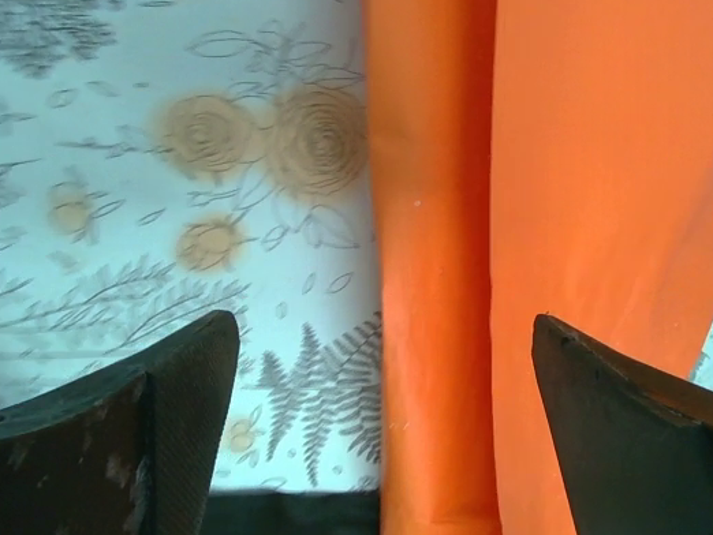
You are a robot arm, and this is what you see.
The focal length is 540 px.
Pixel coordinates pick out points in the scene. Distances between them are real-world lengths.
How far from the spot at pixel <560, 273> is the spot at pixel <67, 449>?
19.8 cm

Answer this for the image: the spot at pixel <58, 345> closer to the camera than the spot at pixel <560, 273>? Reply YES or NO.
YES

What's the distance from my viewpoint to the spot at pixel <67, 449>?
7.3 cm

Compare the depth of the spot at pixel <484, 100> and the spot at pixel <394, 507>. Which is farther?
The spot at pixel <394, 507>

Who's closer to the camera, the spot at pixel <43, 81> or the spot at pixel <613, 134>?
The spot at pixel <43, 81>

